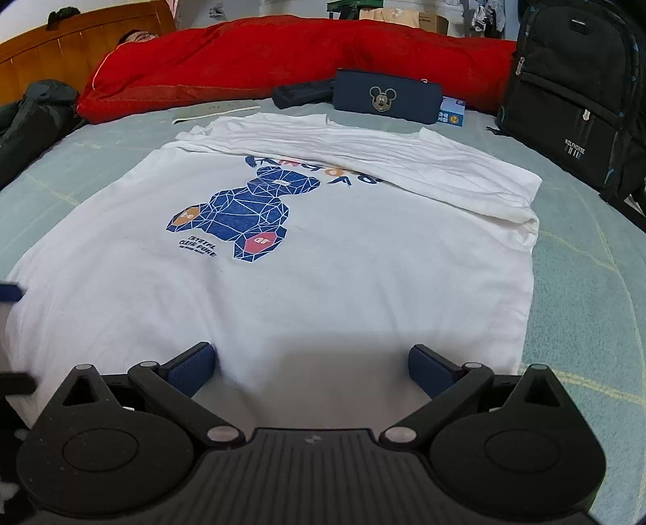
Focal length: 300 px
In this picture, how far from the camera is the red quilt at x=283, y=61?
a: 57 cm
b: 34 cm
a: 57 cm
What's the spatial distance between the surface at x=129, y=322 and the navy Mickey pouch at x=384, y=99?
a: 26 cm
b: 50 cm
b: 50 cm
Give me the depth of the navy Mickey pouch at x=384, y=99.
a: 92 cm
b: 189 cm
c: 22 cm
d: 45 cm
d: 45 cm
